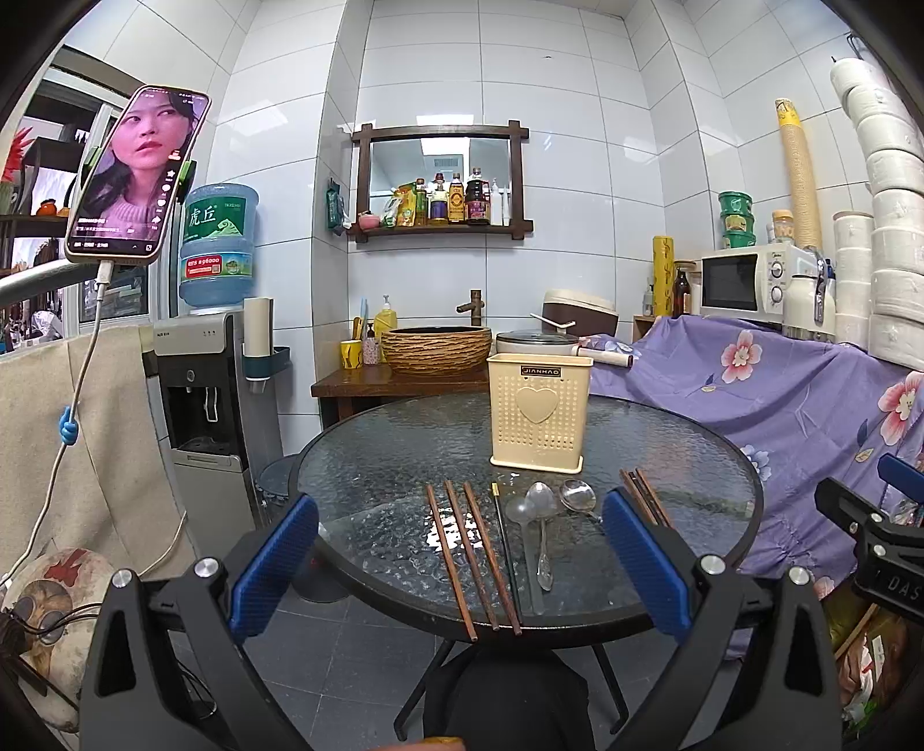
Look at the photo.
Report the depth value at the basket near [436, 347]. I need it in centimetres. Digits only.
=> 109
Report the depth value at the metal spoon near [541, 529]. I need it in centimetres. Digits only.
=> 35
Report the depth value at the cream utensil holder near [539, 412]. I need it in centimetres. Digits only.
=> 48
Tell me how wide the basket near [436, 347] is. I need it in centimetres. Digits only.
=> 16
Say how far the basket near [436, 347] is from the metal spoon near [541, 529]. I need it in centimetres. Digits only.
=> 80
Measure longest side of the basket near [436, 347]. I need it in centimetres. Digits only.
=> 36
